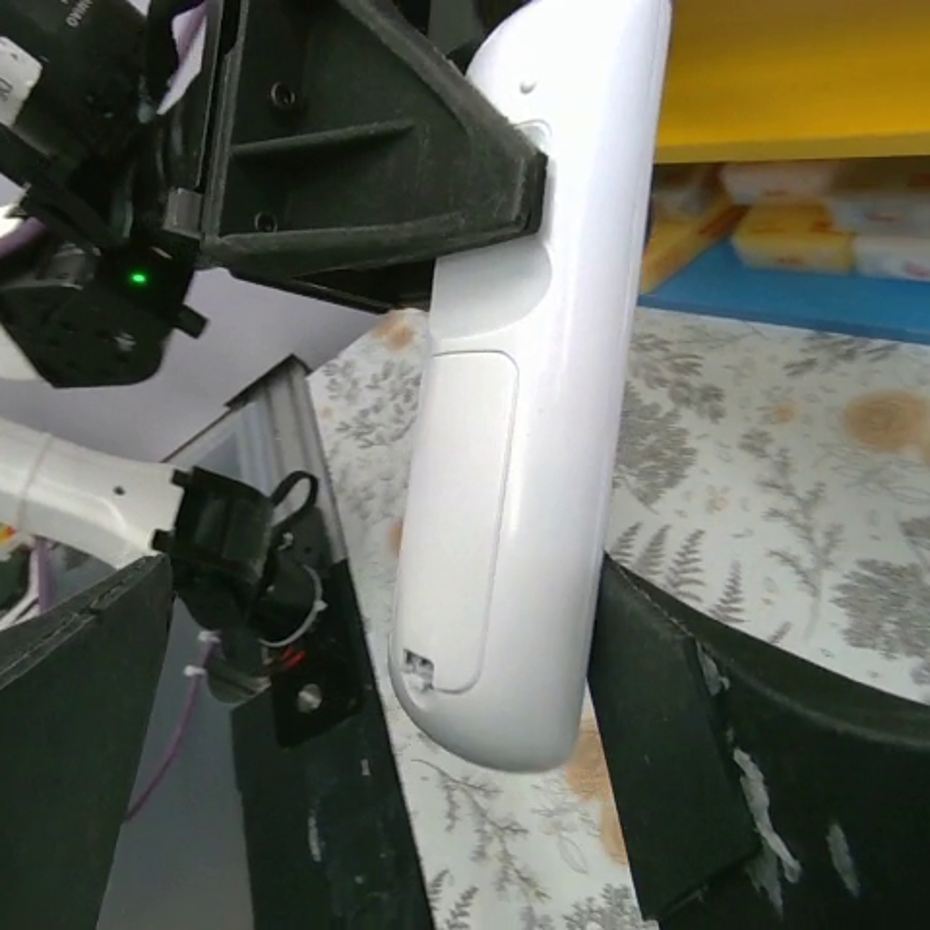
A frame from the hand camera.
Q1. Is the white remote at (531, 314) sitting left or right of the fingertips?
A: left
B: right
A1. B

